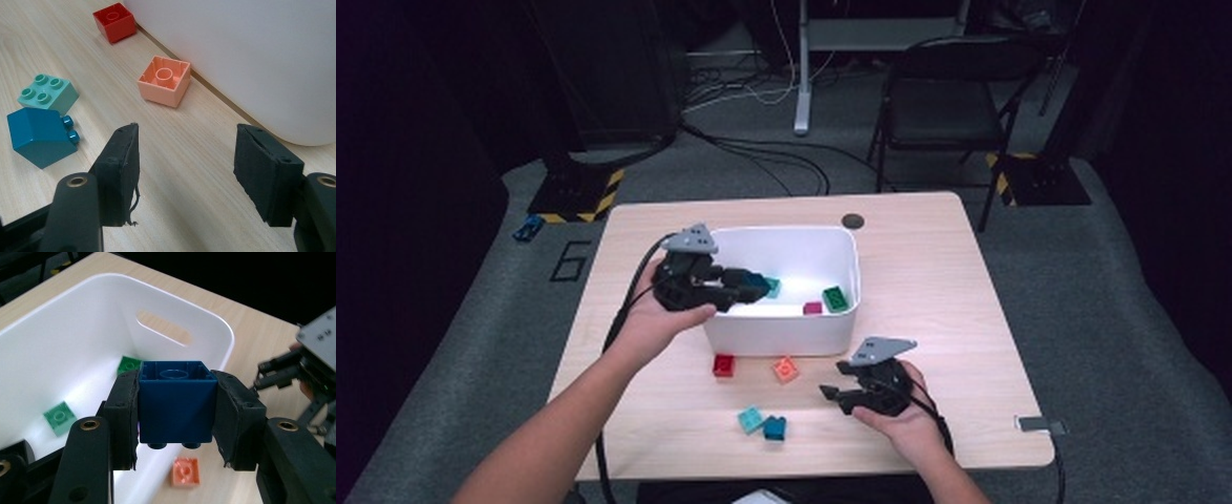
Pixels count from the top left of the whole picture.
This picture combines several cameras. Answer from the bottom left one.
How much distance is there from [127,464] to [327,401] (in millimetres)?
247

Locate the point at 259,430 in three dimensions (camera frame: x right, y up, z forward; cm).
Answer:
(2.9, -1.7, 7.4)

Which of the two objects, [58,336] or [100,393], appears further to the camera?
[100,393]

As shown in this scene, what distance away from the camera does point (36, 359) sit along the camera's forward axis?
0.241m

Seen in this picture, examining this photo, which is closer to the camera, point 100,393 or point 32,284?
point 100,393

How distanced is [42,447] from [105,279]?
0.728 feet

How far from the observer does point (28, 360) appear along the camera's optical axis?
0.234 meters

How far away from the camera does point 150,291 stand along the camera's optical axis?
268mm

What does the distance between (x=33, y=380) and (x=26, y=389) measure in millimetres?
13

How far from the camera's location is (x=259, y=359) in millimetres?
428

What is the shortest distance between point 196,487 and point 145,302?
237 mm

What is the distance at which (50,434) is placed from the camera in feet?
0.945

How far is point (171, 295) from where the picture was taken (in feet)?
0.850

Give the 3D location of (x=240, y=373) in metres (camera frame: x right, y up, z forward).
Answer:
(0.125, 0.008, 0.401)

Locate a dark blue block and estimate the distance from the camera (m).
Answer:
(175, 404), 0.095 m

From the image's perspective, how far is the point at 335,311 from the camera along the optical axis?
0.214 metres

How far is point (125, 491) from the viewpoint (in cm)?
26.3

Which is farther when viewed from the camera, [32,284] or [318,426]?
[32,284]
